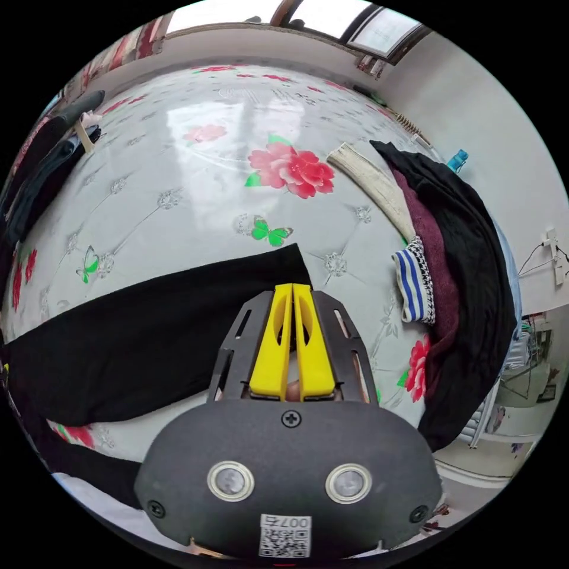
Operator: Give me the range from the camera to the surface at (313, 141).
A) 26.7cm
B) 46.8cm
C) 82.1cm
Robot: A)
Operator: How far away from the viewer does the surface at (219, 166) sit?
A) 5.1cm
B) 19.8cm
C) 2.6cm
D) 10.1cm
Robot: B)
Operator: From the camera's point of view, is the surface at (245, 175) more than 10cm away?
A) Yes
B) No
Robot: A)
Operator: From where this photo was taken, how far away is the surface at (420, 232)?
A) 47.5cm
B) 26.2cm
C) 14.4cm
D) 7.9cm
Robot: B)
